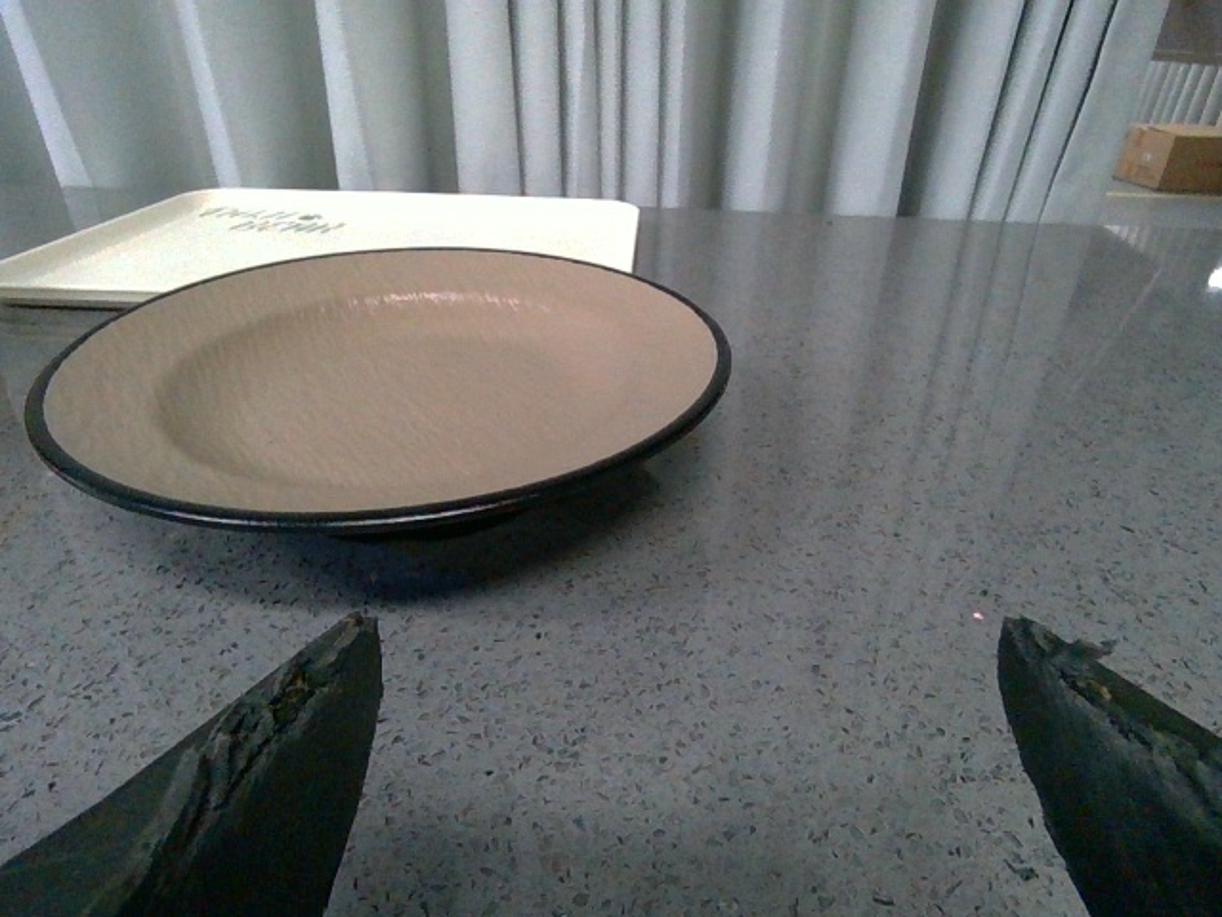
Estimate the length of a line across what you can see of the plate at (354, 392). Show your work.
Real size ≈ 20.4 cm
Edge pixels: (25, 416), (728, 367)
Apparent size = √((728 − 25)² + (416 − 367)²) = 705 px
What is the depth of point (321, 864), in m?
0.085
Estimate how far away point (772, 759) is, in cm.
17.4
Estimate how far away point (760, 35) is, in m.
0.618
